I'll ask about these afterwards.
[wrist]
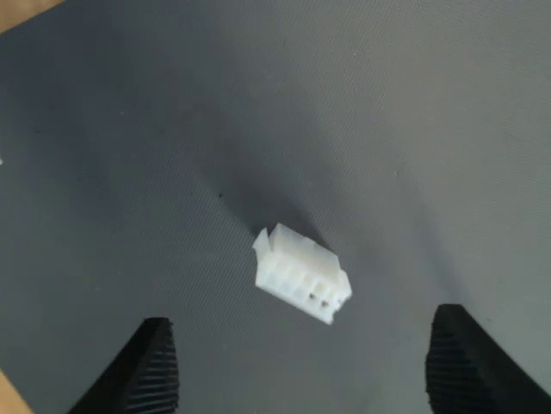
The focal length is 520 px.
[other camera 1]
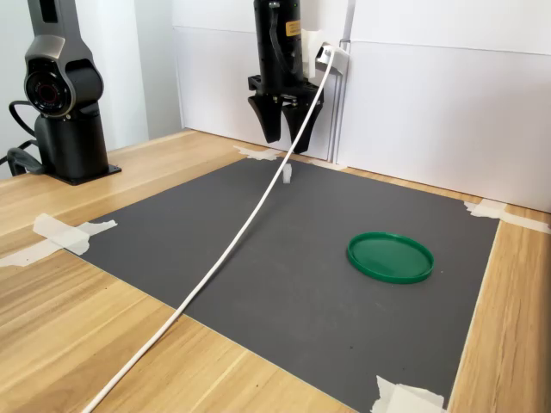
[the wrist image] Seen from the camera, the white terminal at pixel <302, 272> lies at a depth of 6 inches.
